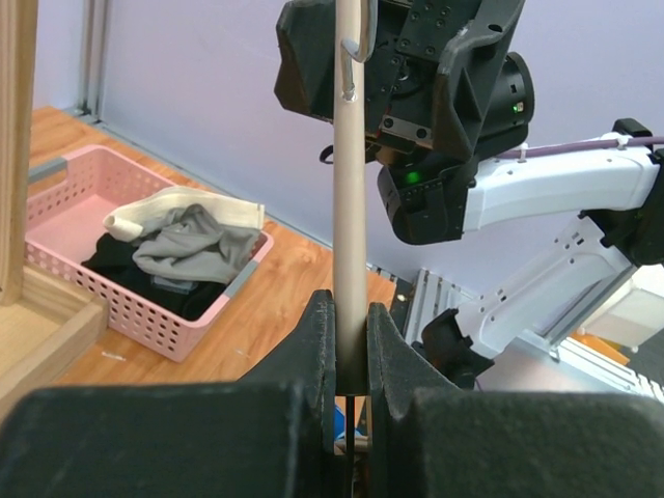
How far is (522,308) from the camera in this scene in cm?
49.6

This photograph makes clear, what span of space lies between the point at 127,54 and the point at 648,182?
85.6 cm

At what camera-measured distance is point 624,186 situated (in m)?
0.38

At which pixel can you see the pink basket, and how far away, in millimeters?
[68, 224], 637 millimeters

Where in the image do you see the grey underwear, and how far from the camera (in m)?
(190, 241), 0.578 m

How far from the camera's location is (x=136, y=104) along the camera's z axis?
889mm

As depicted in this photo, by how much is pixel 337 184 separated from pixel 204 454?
114 mm

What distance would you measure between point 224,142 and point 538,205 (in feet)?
2.14

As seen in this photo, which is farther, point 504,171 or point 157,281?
point 157,281

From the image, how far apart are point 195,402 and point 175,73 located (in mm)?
908

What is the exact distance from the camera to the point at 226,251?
615 mm

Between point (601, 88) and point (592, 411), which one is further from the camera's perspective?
point (601, 88)

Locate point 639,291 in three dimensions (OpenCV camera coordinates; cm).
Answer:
(125.2, 17.1, 173.1)

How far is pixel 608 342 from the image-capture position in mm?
1925

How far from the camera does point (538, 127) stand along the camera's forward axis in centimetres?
68.5

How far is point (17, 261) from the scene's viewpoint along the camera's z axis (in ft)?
1.57

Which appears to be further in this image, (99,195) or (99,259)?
(99,195)

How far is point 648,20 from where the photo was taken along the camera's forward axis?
577 millimetres

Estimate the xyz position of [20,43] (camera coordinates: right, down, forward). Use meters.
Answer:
(-0.225, -0.149, 0.337)
